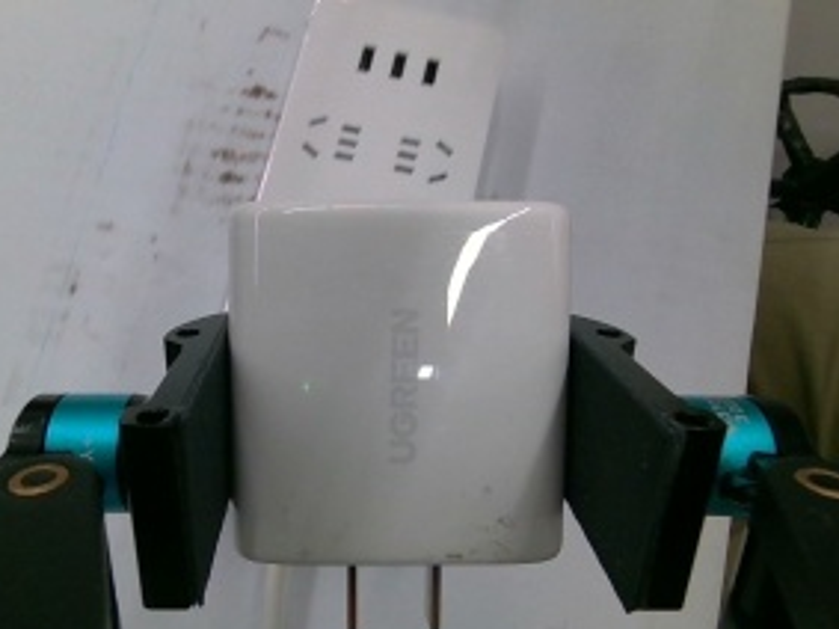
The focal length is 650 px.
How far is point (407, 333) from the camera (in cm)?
8.1
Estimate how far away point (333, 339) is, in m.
0.082
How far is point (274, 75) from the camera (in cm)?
30.5
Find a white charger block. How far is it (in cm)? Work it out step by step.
Pixel: (401, 301)
Opposite edges: (398, 206), (398, 562)
Size in the image = 562 − 206 = 356 px
Physical size ≈ 4.8 cm
Depth = focal length × physical size / size in the image = 650 × 4.8 / 356 = 8.8 cm
